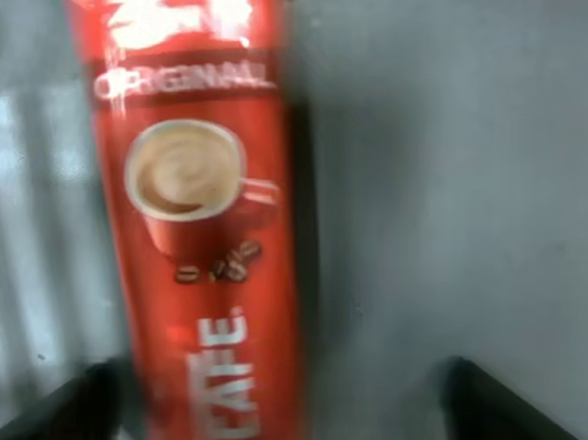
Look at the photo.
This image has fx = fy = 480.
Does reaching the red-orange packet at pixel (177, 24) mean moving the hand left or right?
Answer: left
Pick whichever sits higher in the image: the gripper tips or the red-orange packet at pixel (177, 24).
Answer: the red-orange packet at pixel (177, 24)
